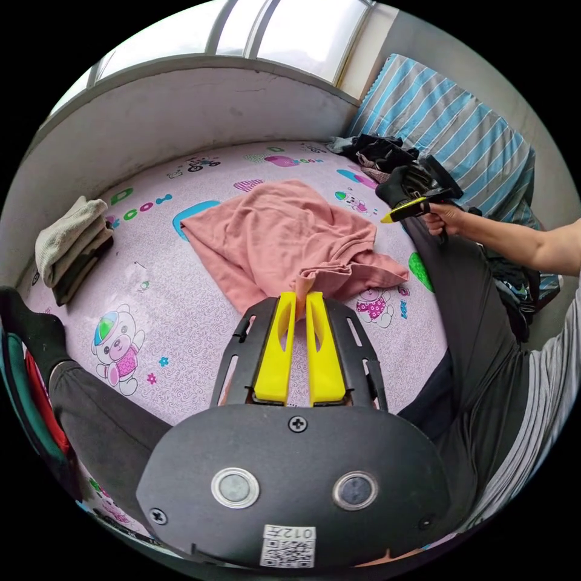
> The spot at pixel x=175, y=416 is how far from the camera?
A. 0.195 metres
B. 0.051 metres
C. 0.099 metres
A
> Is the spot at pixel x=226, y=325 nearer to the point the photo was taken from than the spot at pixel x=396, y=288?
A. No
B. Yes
B
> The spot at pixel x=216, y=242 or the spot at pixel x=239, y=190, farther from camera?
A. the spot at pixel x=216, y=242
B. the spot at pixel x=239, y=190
B
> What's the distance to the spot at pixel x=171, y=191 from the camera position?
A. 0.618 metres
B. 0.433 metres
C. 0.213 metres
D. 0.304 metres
B
